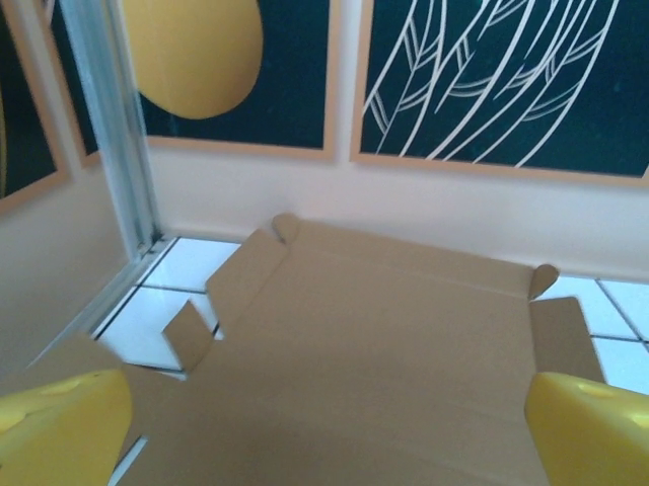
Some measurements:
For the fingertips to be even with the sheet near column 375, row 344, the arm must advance 214 millimeters.
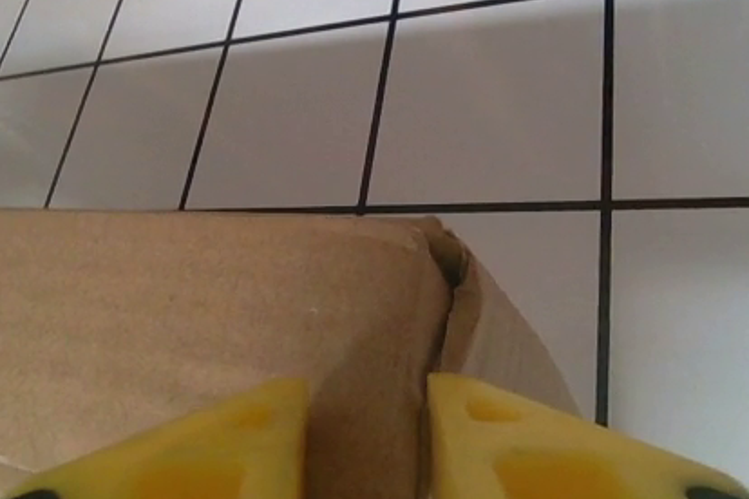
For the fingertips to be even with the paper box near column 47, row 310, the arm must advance 31 millimeters.
